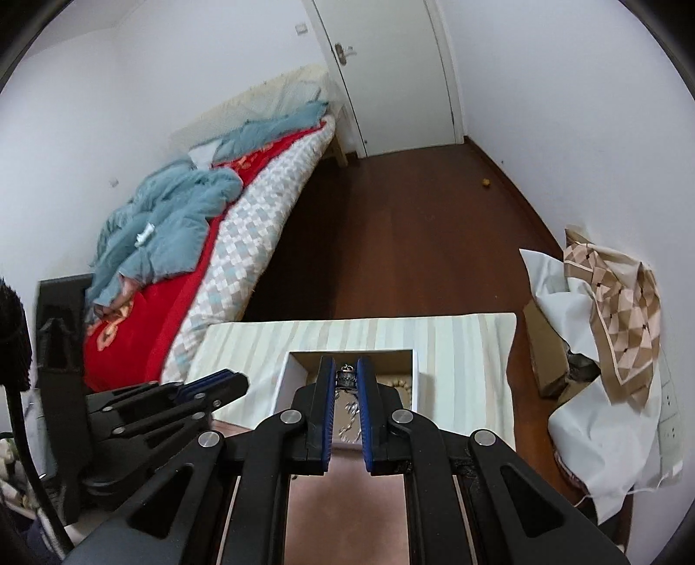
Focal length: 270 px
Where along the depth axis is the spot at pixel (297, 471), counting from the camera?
63 millimetres

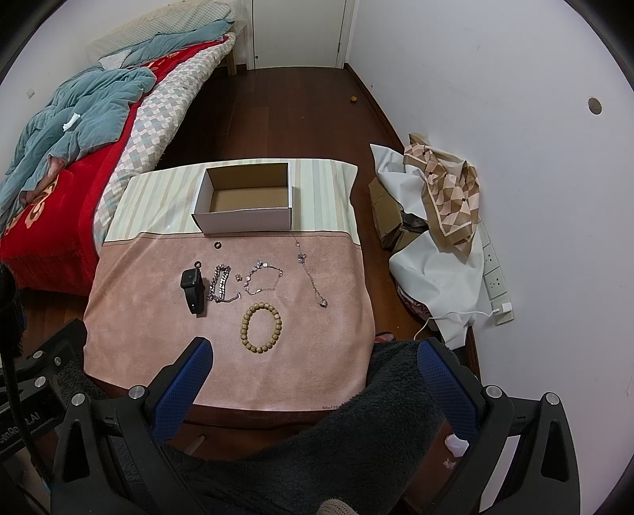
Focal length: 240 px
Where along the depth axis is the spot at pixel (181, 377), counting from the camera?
75 millimetres

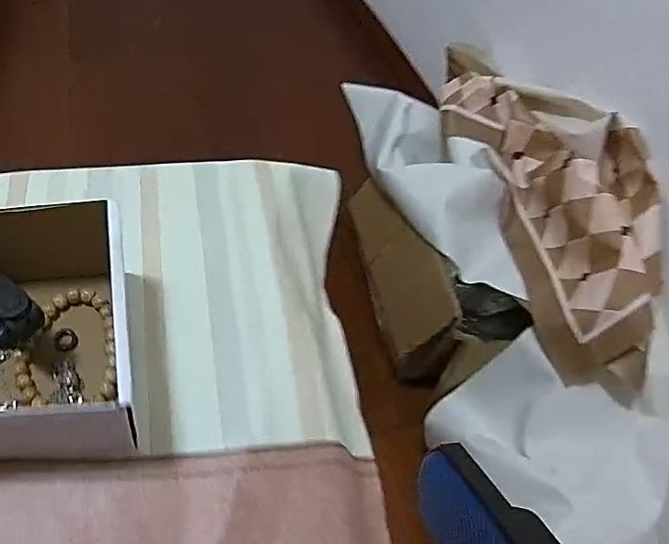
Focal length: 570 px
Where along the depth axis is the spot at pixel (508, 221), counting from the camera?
794 millimetres

